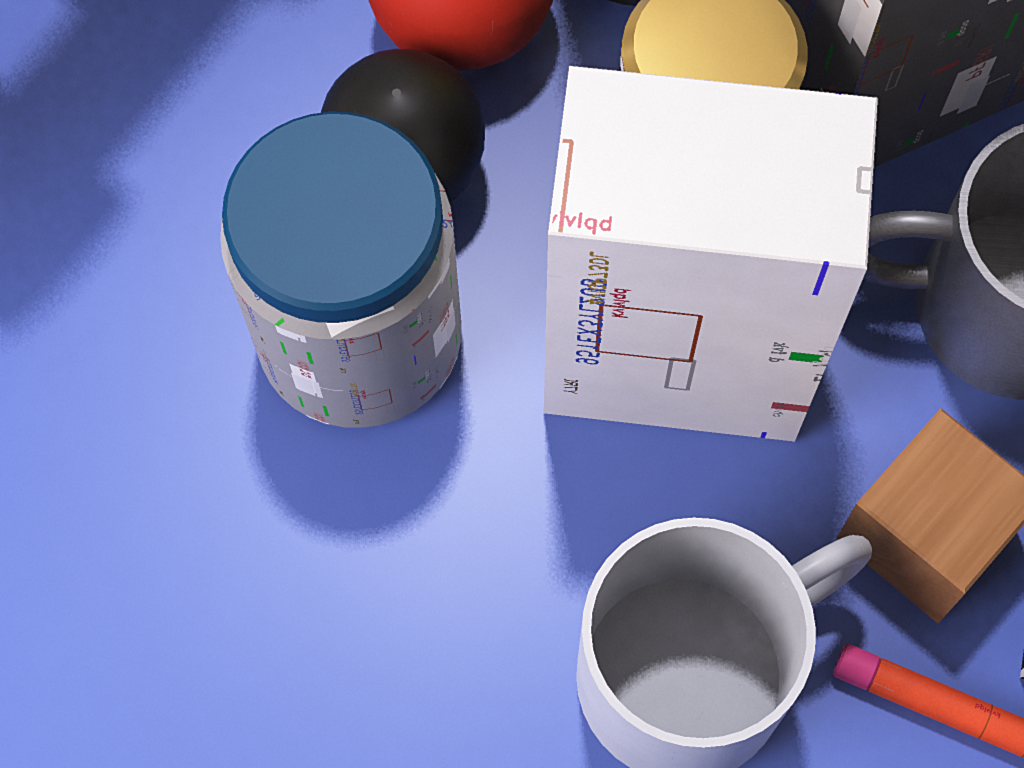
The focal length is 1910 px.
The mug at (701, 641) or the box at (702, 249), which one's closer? The box.
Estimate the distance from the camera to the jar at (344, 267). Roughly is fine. Roughly 0.65 m.
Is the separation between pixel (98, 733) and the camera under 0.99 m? Yes.
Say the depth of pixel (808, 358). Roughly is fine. Roughly 0.67 m.
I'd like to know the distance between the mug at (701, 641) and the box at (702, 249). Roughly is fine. Roughly 0.19 m.
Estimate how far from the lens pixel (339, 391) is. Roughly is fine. Roughly 0.71 m.
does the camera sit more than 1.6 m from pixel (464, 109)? No.
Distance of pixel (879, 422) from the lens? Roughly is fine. Roughly 0.75 m.
